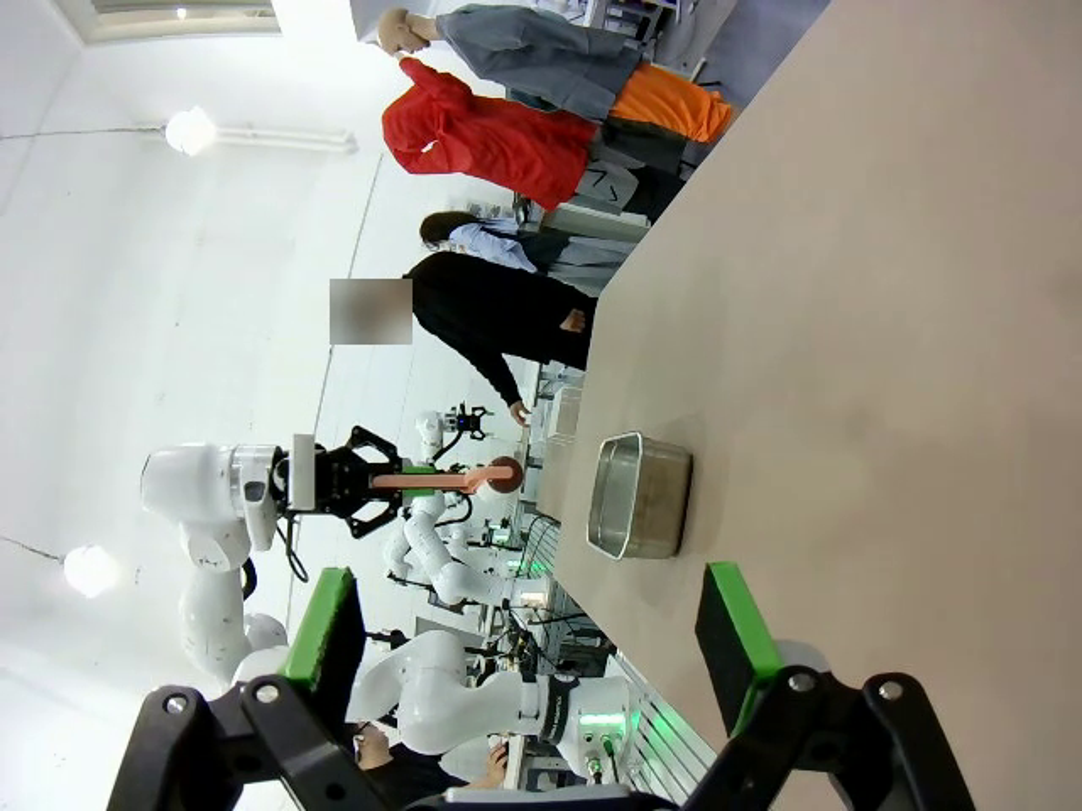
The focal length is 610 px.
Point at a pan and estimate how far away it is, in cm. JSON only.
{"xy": [641, 497], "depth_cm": 55.0}
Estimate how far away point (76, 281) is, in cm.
361.7
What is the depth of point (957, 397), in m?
0.245
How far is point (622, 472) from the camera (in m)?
0.726
